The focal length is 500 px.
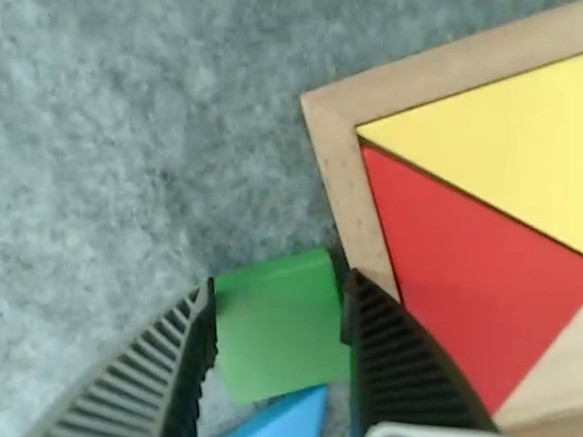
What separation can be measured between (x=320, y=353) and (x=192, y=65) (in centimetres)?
7.2

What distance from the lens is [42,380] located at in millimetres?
128

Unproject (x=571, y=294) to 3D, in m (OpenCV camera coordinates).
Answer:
(0.065, 0.018, 0.122)

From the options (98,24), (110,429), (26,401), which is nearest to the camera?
(110,429)

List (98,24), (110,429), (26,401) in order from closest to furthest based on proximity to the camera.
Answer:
(110,429)
(98,24)
(26,401)

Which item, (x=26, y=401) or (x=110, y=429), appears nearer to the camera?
(x=110, y=429)

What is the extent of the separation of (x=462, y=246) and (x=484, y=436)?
50 mm

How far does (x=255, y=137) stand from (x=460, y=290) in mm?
60

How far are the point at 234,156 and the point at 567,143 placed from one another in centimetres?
7.0

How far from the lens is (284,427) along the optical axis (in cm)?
12.9

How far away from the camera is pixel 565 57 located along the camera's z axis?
0.337 ft

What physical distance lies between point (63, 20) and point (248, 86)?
0.130 ft

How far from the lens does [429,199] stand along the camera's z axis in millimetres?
112

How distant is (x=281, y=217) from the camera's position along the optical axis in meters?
0.118

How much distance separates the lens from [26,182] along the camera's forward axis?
11.0 cm

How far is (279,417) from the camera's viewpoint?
0.422ft

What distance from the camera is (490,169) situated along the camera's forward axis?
4.36 inches

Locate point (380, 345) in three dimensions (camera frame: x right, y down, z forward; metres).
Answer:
(0.017, 0.024, 0.096)

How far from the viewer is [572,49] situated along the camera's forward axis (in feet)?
0.336

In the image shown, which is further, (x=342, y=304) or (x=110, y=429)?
(x=342, y=304)

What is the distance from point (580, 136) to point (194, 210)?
84mm

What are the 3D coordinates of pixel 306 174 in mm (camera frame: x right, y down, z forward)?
(3, -10, 114)
